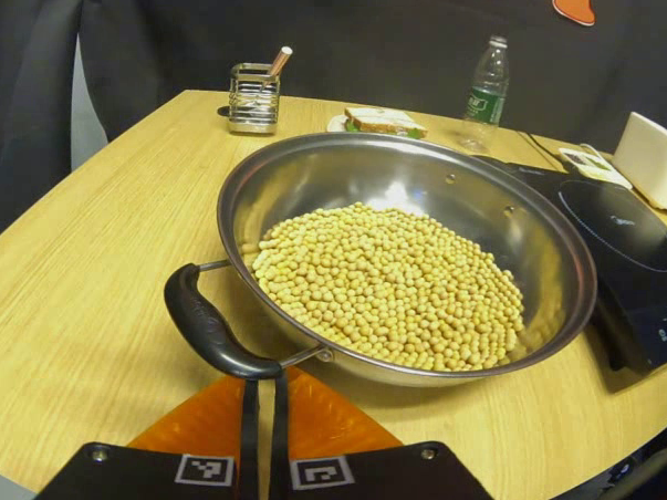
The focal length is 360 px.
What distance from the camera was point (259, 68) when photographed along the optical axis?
1.428 feet

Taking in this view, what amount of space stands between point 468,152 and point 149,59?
0.77 m

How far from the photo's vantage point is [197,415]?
0.10 meters

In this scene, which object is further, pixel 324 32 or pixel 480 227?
pixel 324 32

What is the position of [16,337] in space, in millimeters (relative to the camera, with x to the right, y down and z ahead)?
(-208, 81, 162)

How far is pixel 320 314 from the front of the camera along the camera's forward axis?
228mm

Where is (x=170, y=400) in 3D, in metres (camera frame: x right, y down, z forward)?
(-0.086, 0.103, 0.171)

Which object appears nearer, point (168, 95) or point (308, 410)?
point (308, 410)

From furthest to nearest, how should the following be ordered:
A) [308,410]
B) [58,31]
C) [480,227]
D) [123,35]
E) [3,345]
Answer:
[123,35] → [58,31] → [480,227] → [3,345] → [308,410]

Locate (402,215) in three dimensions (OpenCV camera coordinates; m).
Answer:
(0.066, -0.036, 0.332)

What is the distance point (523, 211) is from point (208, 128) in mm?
450

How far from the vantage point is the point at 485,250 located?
0.32 metres

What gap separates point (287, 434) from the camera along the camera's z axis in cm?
10.0

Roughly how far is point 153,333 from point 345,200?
0.21 m

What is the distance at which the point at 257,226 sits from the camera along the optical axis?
0.868 ft

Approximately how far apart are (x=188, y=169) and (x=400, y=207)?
24.7cm

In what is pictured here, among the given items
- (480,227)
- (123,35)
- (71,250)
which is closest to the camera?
(71,250)

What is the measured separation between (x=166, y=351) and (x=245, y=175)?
15.0 centimetres

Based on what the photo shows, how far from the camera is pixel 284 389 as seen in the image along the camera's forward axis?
0.13 m

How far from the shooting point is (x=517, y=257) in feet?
0.97

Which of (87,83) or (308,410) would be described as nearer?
(308,410)

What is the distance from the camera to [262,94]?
448 mm

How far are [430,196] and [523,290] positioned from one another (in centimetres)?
14.1
